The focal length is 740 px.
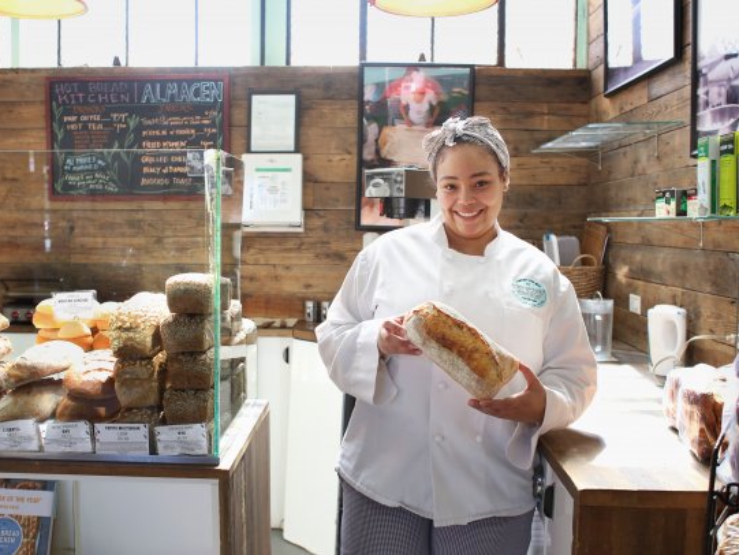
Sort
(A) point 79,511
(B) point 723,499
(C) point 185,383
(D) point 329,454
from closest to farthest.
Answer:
(B) point 723,499, (C) point 185,383, (A) point 79,511, (D) point 329,454

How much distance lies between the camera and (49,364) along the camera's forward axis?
4.68ft

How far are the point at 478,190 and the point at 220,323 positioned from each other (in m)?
0.59

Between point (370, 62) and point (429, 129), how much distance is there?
1.37 ft

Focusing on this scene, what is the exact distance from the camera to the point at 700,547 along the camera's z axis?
122 centimetres

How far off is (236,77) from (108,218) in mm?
2164

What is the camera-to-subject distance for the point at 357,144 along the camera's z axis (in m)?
3.51

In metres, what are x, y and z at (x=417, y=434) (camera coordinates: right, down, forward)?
(0.10, 0.32, 1.52)

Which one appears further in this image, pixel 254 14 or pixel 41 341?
pixel 254 14

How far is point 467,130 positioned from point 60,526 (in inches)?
53.7

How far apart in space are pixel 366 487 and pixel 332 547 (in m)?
1.72

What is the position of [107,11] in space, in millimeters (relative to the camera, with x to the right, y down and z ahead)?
(-1332, -1350, 3703)

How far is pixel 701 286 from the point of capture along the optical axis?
228 centimetres

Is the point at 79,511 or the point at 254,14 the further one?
the point at 254,14

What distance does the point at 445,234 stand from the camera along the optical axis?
1.63 meters

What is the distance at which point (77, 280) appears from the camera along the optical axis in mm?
1521

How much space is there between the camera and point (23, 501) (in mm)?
1605

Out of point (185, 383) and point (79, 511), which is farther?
point (79, 511)

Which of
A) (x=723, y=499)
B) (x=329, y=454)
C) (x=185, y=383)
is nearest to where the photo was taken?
(x=723, y=499)

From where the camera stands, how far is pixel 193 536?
173 centimetres

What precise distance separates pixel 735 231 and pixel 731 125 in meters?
0.29

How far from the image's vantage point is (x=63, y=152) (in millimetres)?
1441

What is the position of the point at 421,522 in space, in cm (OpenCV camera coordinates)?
(10, 50, 151)
